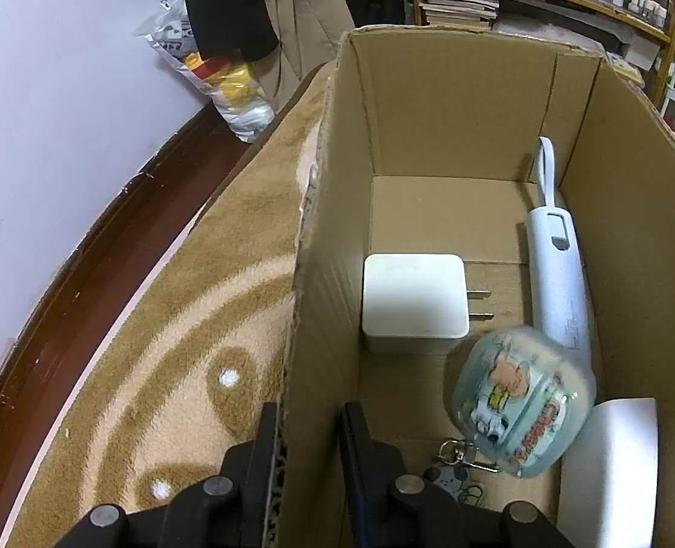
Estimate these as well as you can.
Q: How far does the surface at (322, 260) sit from the surface at (306, 498)?
A: 0.062 m
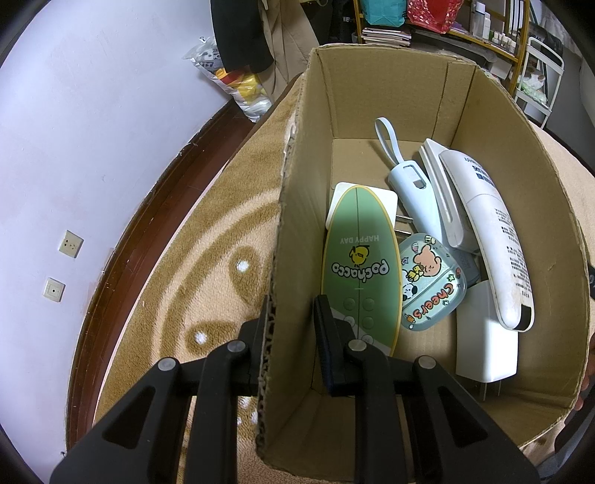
Q: How far does the surface at (211, 74) sit from the surface at (263, 110)?
A: 0.298 m
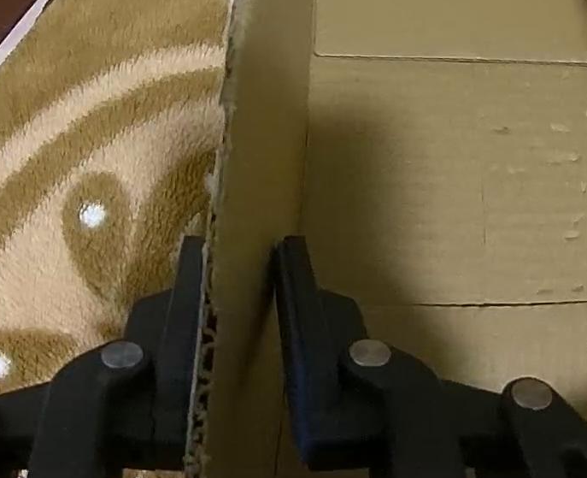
Q: How far does the surface at (512, 268) sit from the surface at (38, 29)?
A: 0.257 m
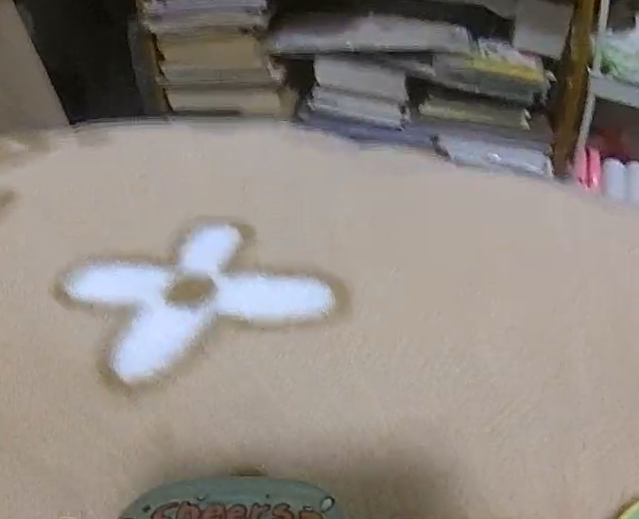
Q: How far does the surface at (423, 32) sit from the surface at (73, 142)?
A: 0.676 m
